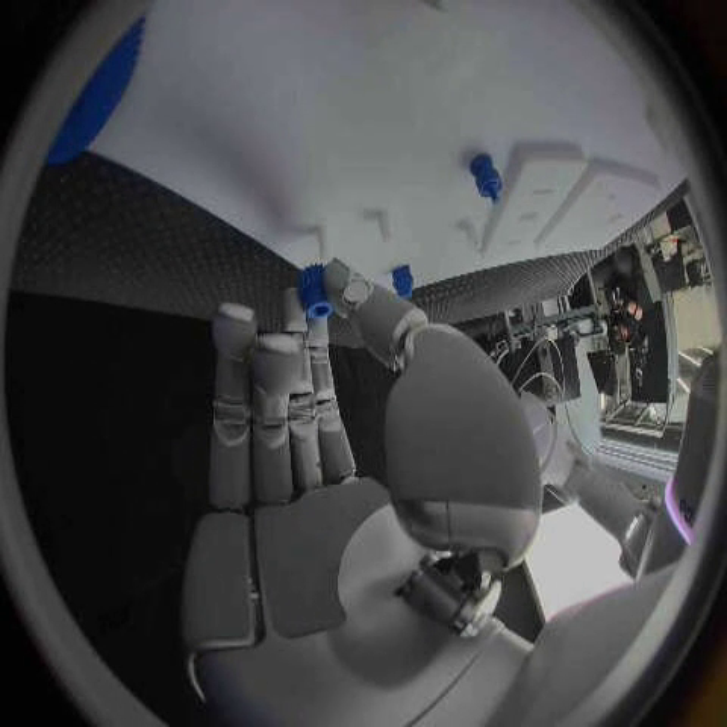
Could you estimate how far pixel (364, 173) is from the camera in centimetres? Round it. Leave out the unit.
9
What depth would a depth sensor at the camera report for pixel (355, 209) in centimetres? Round it. Leave out the unit.
11
From the camera, how far is pixel (383, 244) in centimetres? Round it. Leave out the unit.
15
Depth of pixel (403, 187) from the viewer in centimetres? Round it. Leave out the unit.
10
